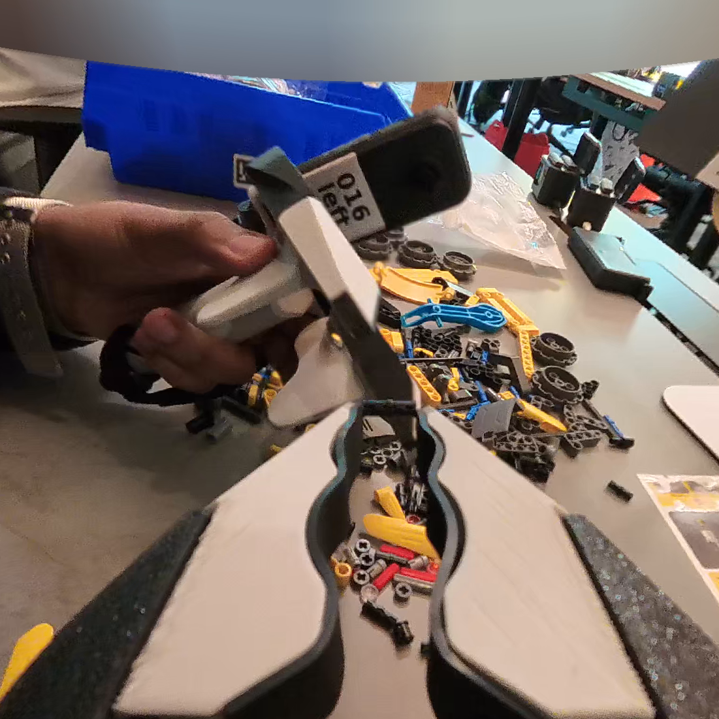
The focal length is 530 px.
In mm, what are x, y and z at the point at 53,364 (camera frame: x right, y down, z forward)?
(-152, 5, 279)

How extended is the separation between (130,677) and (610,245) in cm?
69.5

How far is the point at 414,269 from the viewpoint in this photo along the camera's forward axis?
50.6 cm

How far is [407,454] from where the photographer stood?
0.945 ft

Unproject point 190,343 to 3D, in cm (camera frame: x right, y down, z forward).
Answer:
(-7.2, -0.5, 23.8)

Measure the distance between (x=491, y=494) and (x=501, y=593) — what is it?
2.5cm

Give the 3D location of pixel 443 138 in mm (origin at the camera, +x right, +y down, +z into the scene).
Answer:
(41, -101, 271)

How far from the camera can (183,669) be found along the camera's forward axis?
0.208 ft

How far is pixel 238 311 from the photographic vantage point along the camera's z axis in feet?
0.633

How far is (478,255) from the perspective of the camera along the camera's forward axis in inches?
23.52

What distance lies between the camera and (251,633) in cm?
6.8

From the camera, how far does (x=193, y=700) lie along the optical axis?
0.194 ft

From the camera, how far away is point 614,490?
30.3 centimetres

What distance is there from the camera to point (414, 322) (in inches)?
16.57
